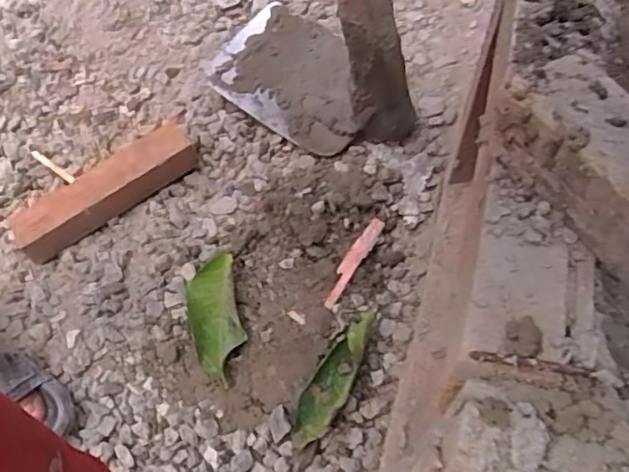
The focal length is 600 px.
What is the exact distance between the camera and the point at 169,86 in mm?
823

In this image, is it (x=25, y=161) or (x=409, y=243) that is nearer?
(x=409, y=243)

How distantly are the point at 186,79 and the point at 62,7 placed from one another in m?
0.251

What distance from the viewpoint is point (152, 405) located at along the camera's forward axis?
1.905 feet

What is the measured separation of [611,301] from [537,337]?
45 mm

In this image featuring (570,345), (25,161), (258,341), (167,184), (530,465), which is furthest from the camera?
(25,161)

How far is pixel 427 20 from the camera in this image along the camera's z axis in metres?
0.853

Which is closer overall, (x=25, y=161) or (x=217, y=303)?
(x=217, y=303)

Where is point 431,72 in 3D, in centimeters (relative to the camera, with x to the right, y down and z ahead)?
(15.0, -21.1, 79.0)

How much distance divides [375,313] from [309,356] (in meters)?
0.085

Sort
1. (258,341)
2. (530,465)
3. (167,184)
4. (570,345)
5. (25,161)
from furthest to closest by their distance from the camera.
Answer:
(25,161) → (167,184) → (258,341) → (570,345) → (530,465)

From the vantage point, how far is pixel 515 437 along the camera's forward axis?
0.213 metres

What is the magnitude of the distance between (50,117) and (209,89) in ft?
0.787

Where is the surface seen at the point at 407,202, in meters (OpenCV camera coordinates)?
(0.104, -0.038, 0.682)

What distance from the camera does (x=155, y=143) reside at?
2.389 ft

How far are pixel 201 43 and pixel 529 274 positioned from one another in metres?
0.687

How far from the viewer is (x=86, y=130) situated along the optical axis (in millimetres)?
821

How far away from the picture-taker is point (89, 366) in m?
0.604

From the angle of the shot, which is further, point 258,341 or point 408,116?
point 408,116

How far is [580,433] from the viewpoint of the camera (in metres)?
0.212

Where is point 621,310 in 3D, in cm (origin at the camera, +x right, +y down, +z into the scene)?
(12.7, 3.1, 25.2)

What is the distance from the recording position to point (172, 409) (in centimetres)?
57.6

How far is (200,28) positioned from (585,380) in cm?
75.1
